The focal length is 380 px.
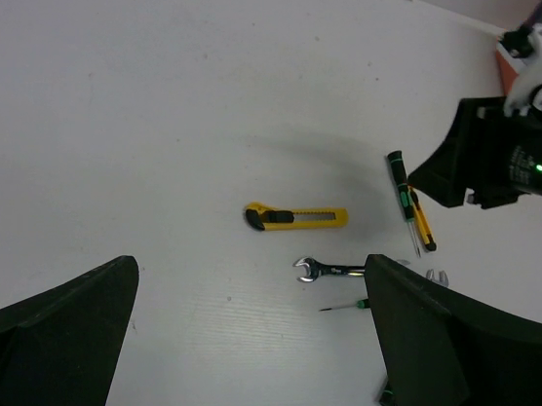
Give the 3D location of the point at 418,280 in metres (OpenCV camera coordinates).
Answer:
(0.042, 0.022, 0.109)

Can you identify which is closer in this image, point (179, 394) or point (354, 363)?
point (179, 394)

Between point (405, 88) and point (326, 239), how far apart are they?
0.951ft

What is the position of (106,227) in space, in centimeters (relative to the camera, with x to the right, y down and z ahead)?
(-16.1, 2.4, 37.0)

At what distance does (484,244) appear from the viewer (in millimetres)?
522

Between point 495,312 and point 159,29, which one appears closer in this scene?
point 495,312

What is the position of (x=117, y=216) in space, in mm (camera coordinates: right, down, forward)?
(-153, 14, 377)

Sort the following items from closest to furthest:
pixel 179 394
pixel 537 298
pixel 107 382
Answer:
pixel 107 382 → pixel 179 394 → pixel 537 298

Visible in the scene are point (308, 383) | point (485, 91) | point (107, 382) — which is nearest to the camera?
point (107, 382)

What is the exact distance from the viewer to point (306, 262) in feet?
1.392

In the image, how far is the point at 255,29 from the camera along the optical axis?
52.6 cm

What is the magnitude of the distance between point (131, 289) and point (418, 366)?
102 millimetres

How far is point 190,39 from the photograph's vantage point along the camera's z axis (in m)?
0.485

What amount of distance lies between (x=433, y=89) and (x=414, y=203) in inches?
8.41

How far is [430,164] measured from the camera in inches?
14.91

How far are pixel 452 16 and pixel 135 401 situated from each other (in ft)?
2.498

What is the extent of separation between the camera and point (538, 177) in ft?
0.951

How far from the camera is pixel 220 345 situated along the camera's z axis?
36.5 cm

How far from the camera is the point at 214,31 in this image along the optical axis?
501 millimetres

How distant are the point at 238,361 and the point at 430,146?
40.1cm

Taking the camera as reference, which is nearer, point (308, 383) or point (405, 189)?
point (308, 383)

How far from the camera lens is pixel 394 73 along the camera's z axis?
0.584 meters

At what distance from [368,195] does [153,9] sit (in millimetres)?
358
